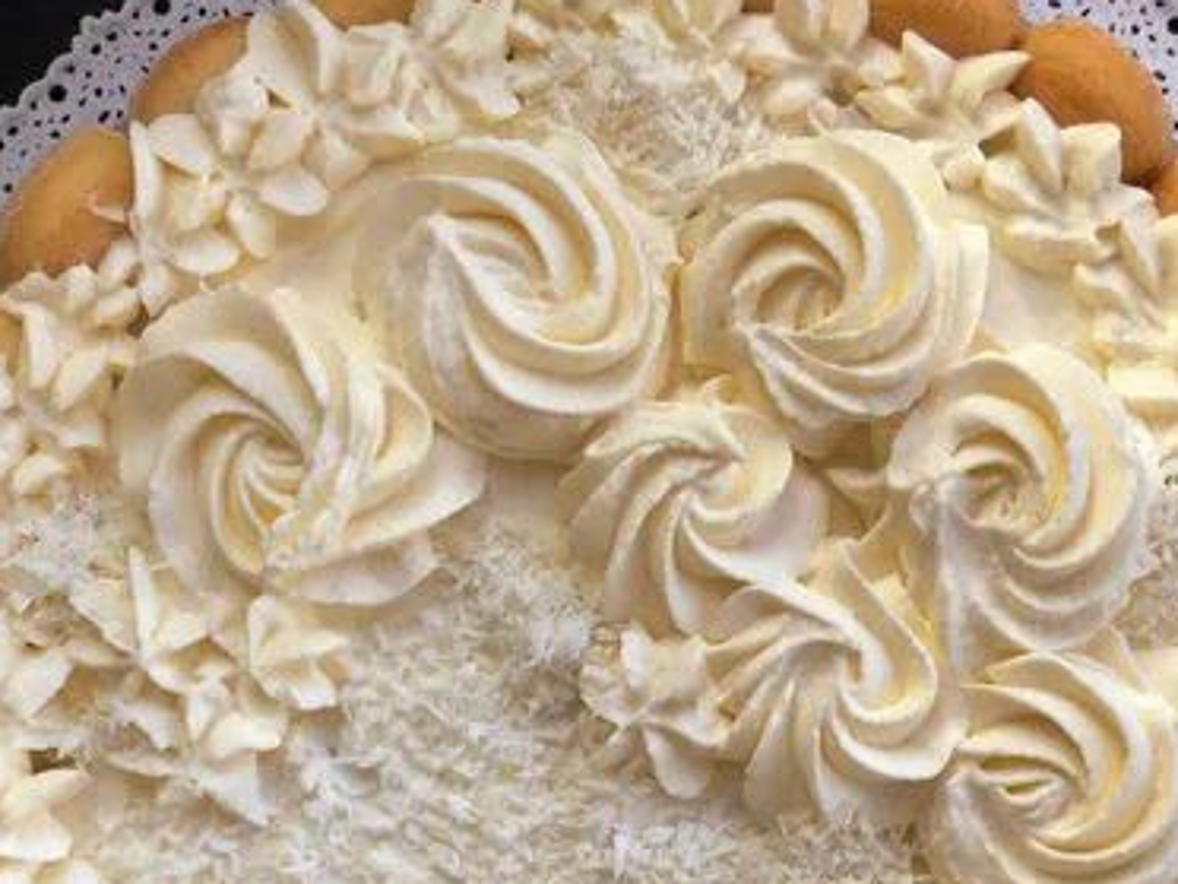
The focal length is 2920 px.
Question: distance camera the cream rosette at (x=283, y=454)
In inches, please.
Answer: 18.2 in

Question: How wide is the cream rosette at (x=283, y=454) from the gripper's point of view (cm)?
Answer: 5.5 cm

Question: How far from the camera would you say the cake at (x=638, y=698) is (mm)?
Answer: 468 mm

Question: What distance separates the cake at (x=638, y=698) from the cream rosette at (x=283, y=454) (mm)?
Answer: 68 mm

